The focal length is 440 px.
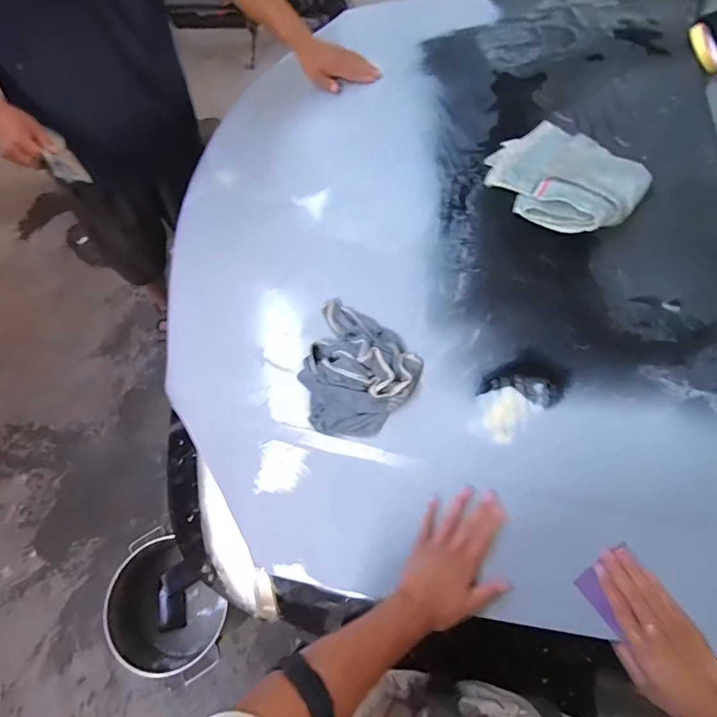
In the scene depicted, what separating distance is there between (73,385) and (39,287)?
0.476 meters

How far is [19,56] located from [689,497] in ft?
4.323

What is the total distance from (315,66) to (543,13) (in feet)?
1.831

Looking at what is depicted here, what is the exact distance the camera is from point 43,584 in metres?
1.380

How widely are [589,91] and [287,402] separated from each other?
81.0 centimetres

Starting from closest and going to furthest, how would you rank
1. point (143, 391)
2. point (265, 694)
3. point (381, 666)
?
point (265, 694) < point (381, 666) < point (143, 391)

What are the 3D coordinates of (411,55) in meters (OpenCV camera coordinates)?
(0.146, -0.827, 1.201)

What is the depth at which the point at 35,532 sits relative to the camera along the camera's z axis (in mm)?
1441

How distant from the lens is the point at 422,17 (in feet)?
3.758

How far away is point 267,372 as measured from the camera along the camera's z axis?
0.729 meters

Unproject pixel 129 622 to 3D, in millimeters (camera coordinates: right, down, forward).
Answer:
(-580, 669, 1116)

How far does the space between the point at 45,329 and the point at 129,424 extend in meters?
0.505

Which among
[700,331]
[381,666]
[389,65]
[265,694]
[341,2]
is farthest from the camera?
[341,2]

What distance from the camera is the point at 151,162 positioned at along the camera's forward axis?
3.387 ft

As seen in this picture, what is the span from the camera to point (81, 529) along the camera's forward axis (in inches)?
56.96

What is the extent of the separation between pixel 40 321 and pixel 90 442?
0.533 m

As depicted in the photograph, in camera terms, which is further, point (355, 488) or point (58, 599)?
point (58, 599)

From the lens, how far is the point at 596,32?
3.108 ft

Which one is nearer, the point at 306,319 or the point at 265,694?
the point at 265,694

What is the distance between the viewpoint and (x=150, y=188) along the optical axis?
3.509 feet

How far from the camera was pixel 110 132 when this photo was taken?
942 mm

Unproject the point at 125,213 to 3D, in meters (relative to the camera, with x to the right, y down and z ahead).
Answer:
(-0.567, -0.352, 1.070)

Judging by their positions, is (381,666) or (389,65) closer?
(381,666)
